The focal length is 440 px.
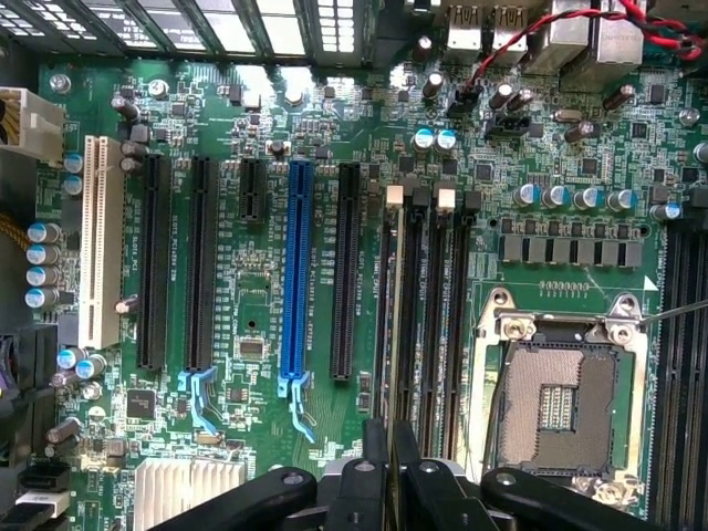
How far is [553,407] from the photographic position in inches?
7.46

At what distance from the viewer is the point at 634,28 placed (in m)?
0.157

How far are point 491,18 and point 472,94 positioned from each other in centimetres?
3.1

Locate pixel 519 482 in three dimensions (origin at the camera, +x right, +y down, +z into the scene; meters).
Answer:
(0.038, 0.049, 0.100)

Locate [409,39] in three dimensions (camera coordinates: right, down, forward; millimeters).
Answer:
(24, -98, 184)

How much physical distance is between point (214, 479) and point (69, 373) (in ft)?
0.249

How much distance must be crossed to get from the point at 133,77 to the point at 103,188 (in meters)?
0.052

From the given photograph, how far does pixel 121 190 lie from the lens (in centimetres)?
18.2

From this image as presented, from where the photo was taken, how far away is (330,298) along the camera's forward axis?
189 millimetres

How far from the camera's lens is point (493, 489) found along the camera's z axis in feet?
0.326

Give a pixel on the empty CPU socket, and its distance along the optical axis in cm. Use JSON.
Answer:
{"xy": [559, 404], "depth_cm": 19.0}

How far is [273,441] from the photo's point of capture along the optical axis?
19.1 centimetres

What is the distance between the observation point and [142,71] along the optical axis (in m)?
0.186

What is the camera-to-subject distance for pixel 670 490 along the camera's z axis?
19.1 cm

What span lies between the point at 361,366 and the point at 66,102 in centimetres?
17.1
